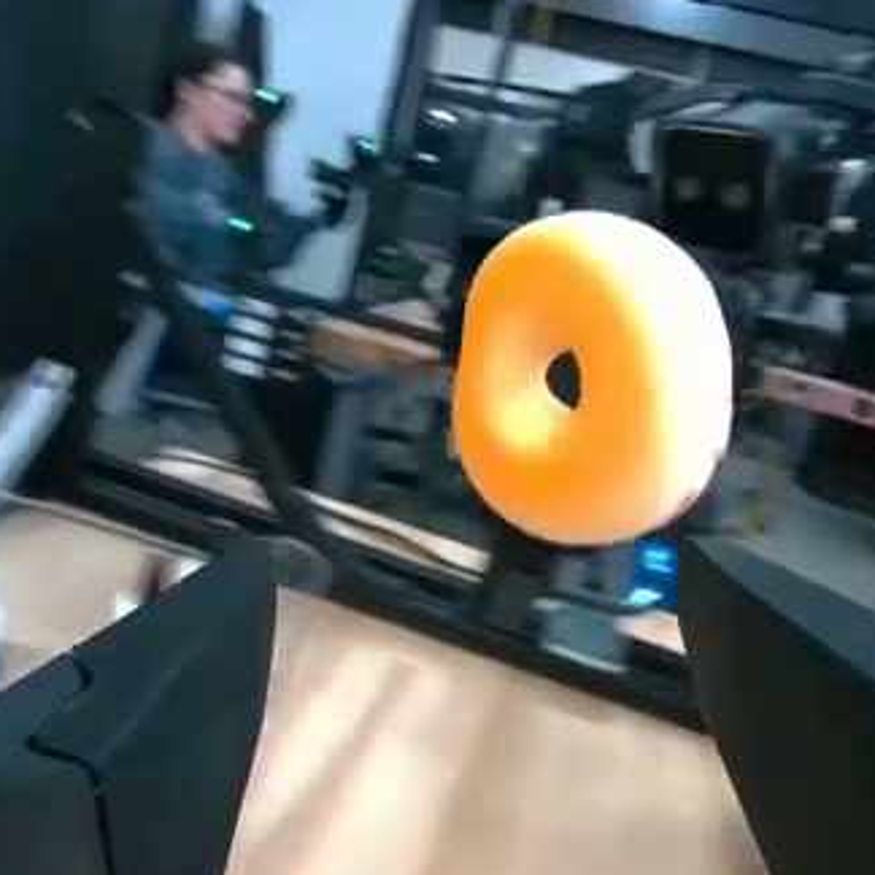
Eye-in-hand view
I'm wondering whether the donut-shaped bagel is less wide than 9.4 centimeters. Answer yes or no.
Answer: Yes.
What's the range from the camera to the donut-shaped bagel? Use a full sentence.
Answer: Along the camera's viewing axis, the donut-shaped bagel is 20.2 centimeters out.
